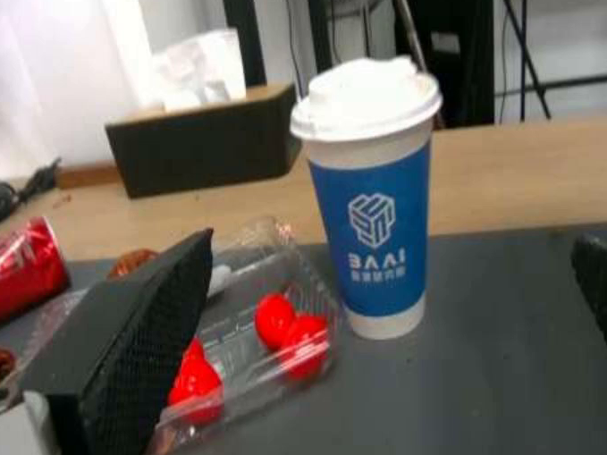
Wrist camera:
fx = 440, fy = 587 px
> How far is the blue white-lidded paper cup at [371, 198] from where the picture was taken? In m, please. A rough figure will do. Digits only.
0.24
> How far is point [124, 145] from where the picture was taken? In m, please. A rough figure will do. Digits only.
0.57
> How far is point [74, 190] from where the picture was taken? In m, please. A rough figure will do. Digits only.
0.68
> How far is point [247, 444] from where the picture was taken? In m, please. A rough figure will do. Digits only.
0.24
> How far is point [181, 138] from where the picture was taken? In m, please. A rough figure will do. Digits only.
0.56
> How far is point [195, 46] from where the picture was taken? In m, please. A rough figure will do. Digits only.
0.57
